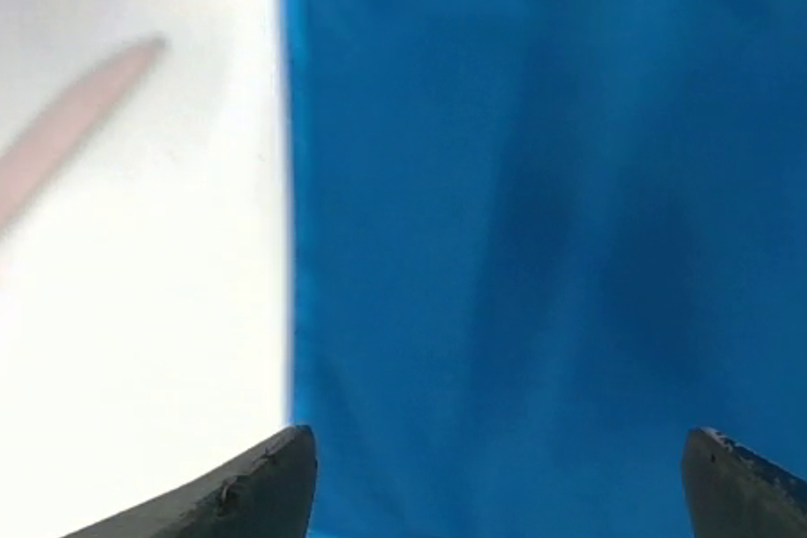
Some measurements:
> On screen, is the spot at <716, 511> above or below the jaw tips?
below
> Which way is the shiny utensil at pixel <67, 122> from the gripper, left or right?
left
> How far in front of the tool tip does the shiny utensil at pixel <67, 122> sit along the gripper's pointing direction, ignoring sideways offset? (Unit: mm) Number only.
166
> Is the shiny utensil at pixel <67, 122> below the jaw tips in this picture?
no
